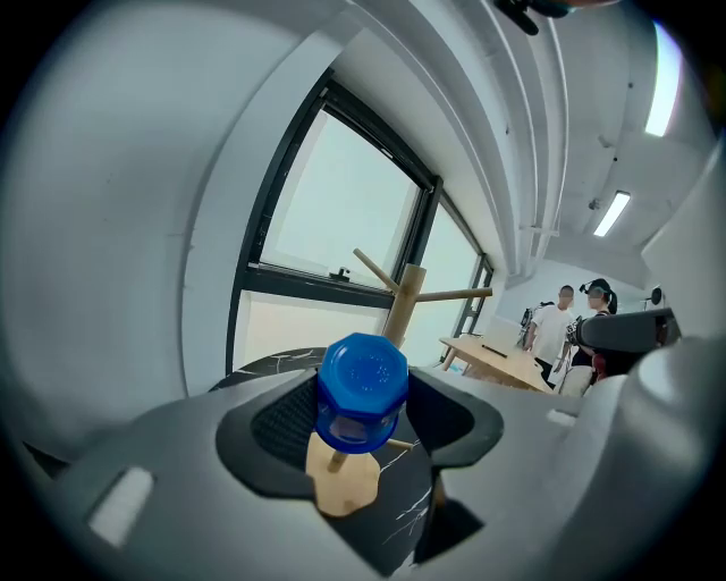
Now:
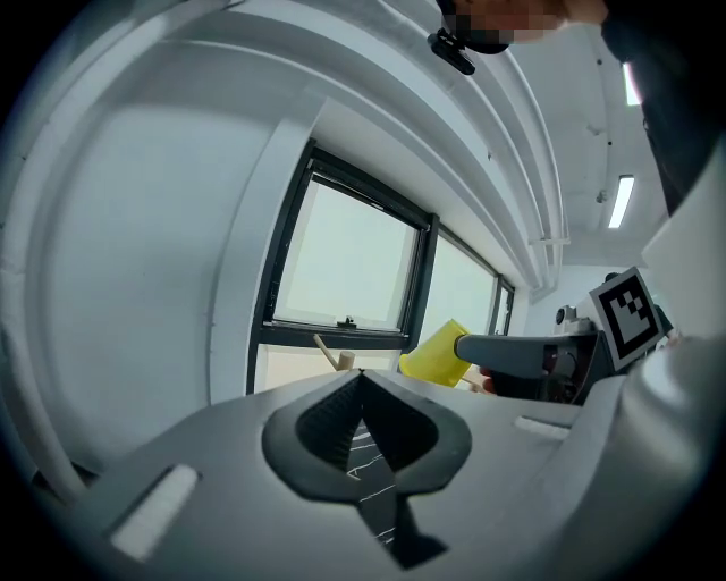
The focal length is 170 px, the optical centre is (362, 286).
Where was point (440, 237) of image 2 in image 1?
[440, 202]
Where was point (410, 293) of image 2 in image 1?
[404, 253]
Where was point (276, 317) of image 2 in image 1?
[263, 259]
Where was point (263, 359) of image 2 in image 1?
[245, 310]
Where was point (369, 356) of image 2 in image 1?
[357, 314]
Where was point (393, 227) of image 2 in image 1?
[398, 180]
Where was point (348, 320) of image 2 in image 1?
[342, 272]
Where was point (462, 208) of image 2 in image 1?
[469, 176]
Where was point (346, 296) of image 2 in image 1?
[341, 246]
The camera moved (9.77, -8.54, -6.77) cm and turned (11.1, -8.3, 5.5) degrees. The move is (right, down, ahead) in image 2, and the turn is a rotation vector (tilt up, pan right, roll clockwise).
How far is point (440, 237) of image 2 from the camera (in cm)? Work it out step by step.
In image 1: (440, 202)
Lens distortion: too large to triangulate
Estimated depth: about 129.9 cm
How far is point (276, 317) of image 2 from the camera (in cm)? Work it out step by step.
In image 1: (263, 259)
Lens distortion: too large to triangulate
Estimated depth: about 73.4 cm
